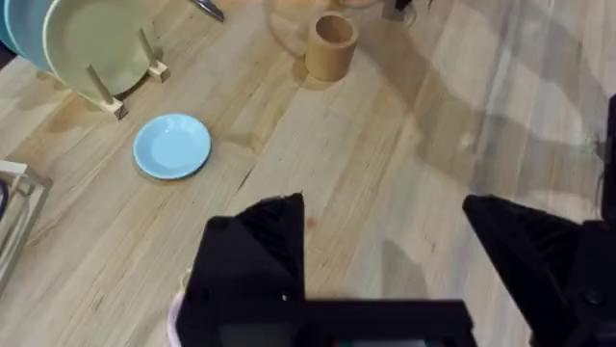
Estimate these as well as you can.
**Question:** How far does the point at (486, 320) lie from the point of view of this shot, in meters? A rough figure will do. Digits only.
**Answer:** 0.34

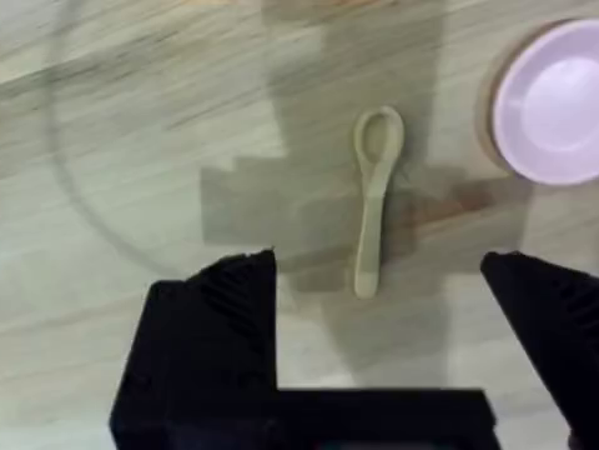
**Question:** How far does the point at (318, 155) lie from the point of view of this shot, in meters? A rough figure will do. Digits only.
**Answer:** 0.25

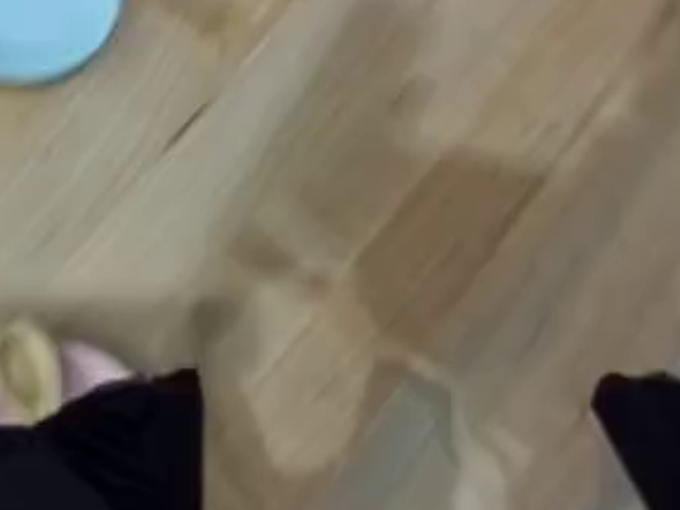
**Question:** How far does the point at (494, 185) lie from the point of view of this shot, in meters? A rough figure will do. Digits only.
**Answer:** 0.39

